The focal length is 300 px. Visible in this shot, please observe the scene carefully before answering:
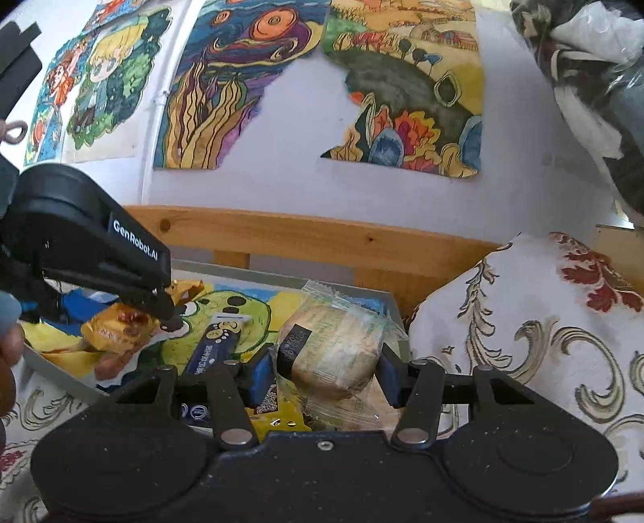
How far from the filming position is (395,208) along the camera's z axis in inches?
16.60

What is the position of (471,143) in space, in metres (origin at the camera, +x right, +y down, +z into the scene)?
(0.223, -0.205, 0.391)

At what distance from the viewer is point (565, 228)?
1.292 feet

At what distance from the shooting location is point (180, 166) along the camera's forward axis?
432 millimetres

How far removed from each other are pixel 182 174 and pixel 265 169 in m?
0.147

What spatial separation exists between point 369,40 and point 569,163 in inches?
15.86

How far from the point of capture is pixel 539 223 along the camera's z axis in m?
0.400

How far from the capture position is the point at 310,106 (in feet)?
1.321

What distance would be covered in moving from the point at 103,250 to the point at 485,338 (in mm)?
254

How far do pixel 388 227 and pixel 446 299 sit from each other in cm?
12.5

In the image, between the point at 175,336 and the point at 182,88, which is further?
the point at 182,88

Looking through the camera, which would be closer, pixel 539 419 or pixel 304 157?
pixel 539 419

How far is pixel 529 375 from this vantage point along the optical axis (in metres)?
0.163

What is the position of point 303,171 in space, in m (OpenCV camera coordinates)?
(-0.034, -0.155, 0.423)

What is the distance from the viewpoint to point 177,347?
0.259 m

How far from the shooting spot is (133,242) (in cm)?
10.5

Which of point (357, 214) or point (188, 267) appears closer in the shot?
point (188, 267)
